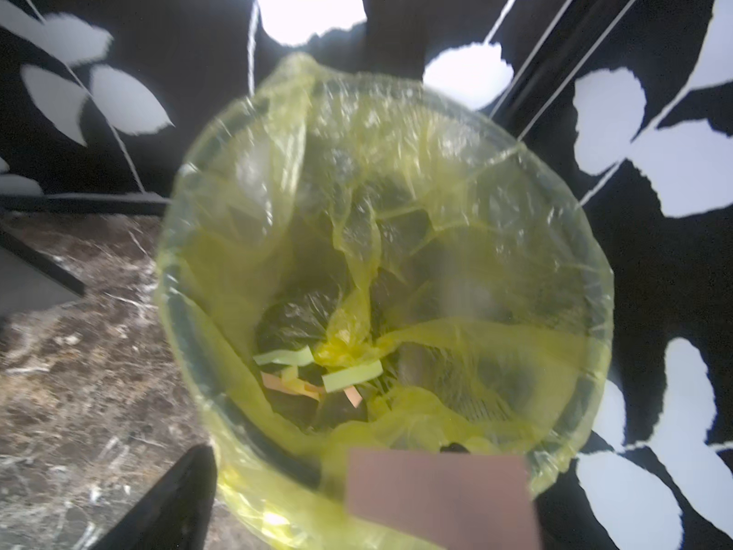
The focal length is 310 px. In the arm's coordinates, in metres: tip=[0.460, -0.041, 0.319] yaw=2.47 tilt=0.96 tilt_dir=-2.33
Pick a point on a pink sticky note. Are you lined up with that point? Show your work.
Pink sticky note: at (439, 495)
Where the gripper would land if it went straight down: (293, 457)
Gap right in the picture ≈ 0.025 m
Gap up in the picture ≈ -0.008 m
Picture right, in the arm's axes = (cos(yaw), sin(yaw)) = (cos(2.47), sin(2.47)) = (-0.783, 0.622)
Picture up, in the arm's axes = (-sin(yaw), cos(yaw)) = (-0.622, -0.783)
Move = gap right × picture right + gap up × picture up = 0.025 × (-0.783, 0.622) + (-0.008) × (-0.622, -0.783) = (-0.015, 0.022) m
Goal = tip + move = (0.460, -0.041) + (-0.015, 0.022) = (0.445, -0.019) m
Length of the move = √((-0.015)² + 0.022²) = 0.027 m
Lined up (within 0.02 m)? 0.027 ≥ 0.02, so no
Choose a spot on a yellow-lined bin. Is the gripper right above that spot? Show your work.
Yellow-lined bin: at (553, 228)
Where the gripper would land if it went straight down: (293, 457)
Gap right in the picture ≈ 0.143 m
Gap up in the picture ≈ 0.115 m
Picture right, in the arm's axes = (cos(yaw), sin(yaw)) = (cos(2.47), sin(2.47)) = (-0.783, 0.622)
Picture up, in the arm's axes = (-sin(yaw), cos(yaw)) = (-0.622, -0.783)
Move = gap right × picture right + gap up × picture up = 0.143 × (-0.783, 0.622) + 0.115 × (-0.622, -0.783) = (-0.183, -0.001) m
Goal = tip + move = (0.460, -0.041) + (-0.183, -0.001) = (0.277, -0.042) m
Length of the move = √((-0.183)² + (-0.001)²) = 0.183 m
Lined up (within 0.02 m)? 0.183 ≥ 0.02, so no
